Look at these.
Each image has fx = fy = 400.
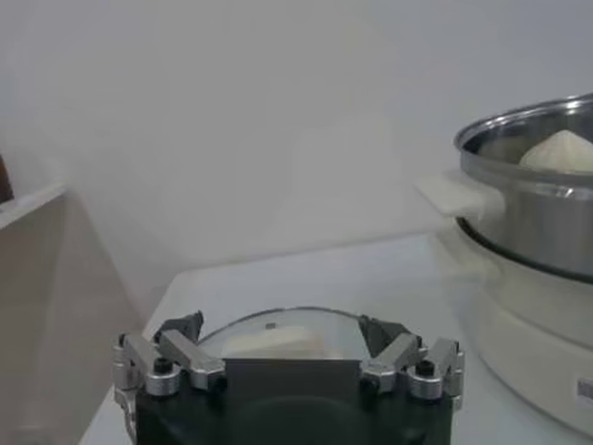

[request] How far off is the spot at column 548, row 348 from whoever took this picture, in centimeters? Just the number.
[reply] 31.3
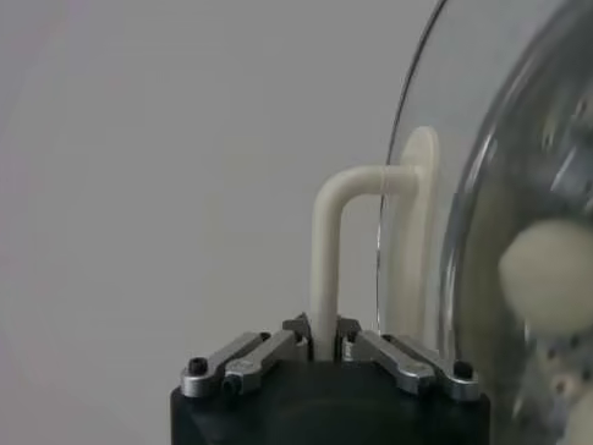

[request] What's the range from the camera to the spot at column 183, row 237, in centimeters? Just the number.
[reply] 51.6
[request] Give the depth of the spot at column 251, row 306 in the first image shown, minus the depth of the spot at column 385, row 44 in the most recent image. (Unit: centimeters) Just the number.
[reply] 11.8
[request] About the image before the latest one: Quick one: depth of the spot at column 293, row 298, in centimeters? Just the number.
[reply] 58.6
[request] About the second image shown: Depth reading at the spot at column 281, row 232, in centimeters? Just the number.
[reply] 51.2
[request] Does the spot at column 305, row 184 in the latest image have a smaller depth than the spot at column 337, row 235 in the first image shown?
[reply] yes
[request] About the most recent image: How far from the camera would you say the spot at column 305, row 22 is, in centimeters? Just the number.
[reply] 47.8
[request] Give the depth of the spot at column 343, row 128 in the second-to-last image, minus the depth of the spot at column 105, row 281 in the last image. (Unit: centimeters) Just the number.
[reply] 13.1
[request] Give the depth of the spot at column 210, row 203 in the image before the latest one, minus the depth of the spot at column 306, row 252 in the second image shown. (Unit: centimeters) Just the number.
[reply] 19.5
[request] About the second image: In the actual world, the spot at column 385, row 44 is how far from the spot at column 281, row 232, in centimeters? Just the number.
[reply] 25.8
